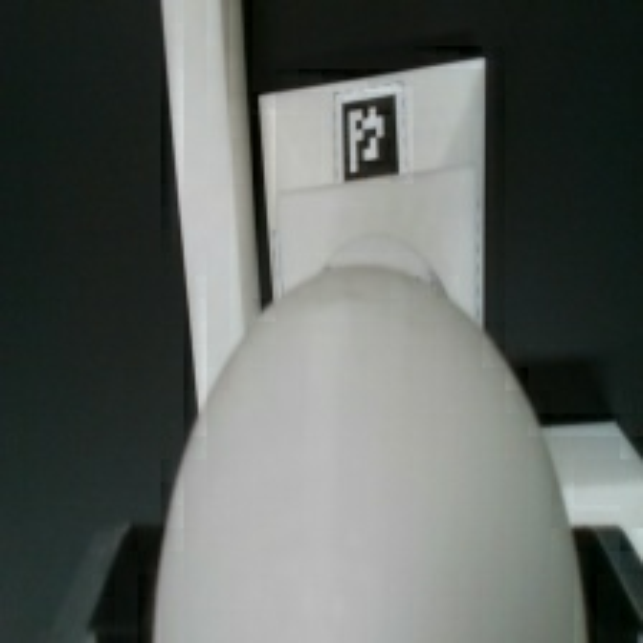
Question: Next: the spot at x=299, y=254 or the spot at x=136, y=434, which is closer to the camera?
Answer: spot at x=299, y=254

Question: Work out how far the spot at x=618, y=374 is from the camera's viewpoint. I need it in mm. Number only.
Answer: 194

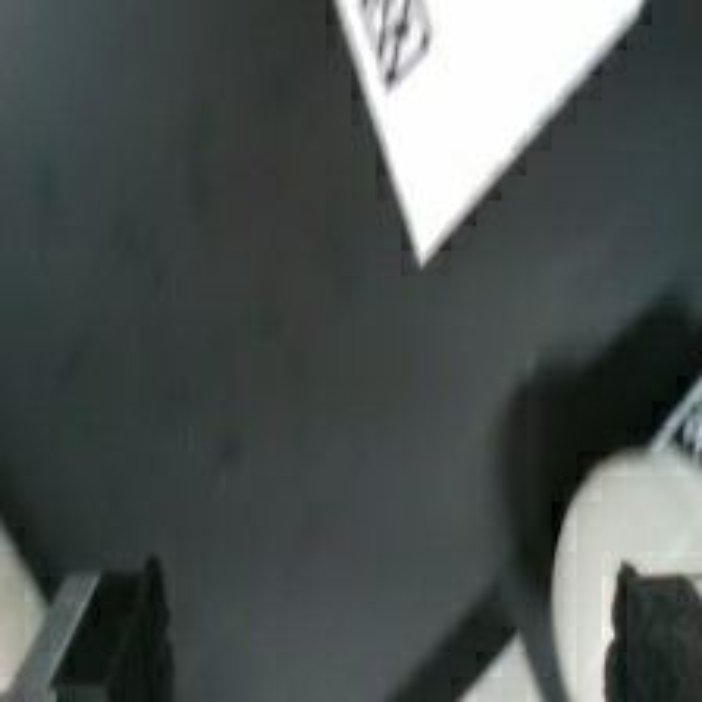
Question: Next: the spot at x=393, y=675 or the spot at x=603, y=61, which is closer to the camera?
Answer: spot at x=603, y=61

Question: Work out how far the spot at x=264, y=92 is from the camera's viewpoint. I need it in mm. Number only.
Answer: 177

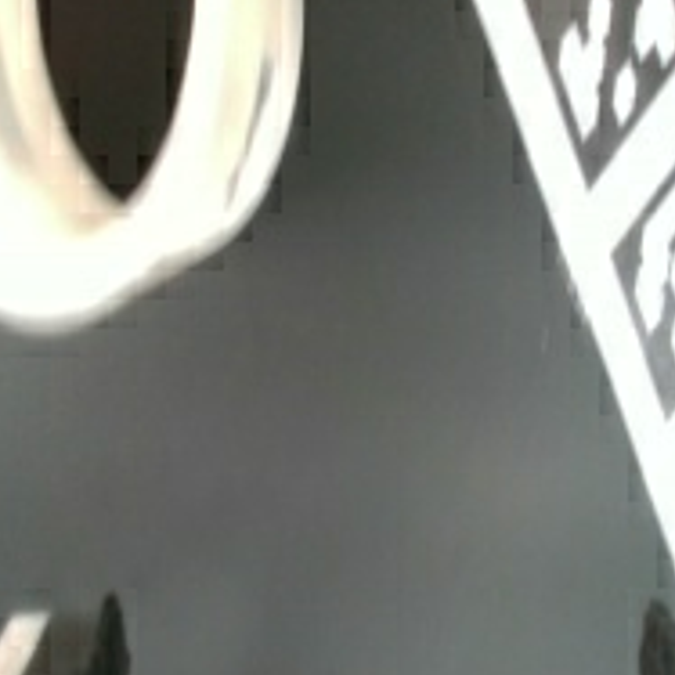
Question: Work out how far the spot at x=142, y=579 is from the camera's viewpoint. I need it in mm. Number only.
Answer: 214

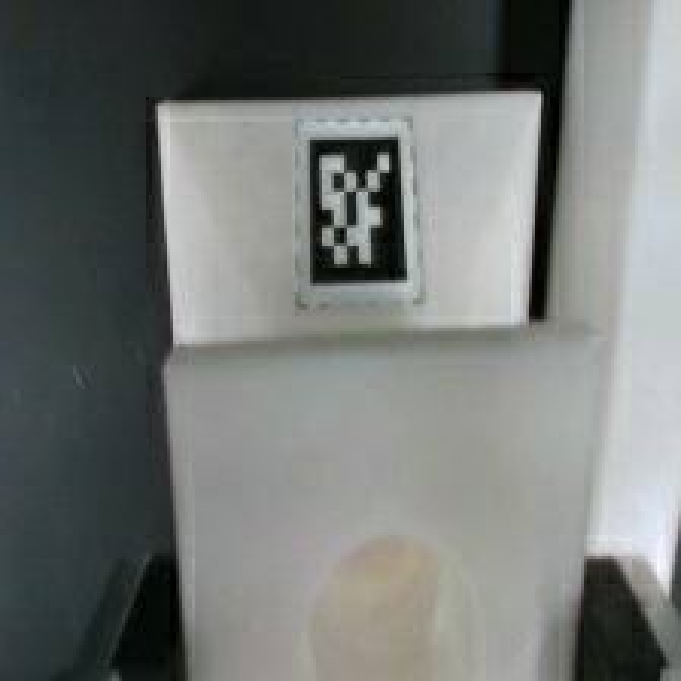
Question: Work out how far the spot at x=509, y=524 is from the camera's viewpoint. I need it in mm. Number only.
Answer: 81

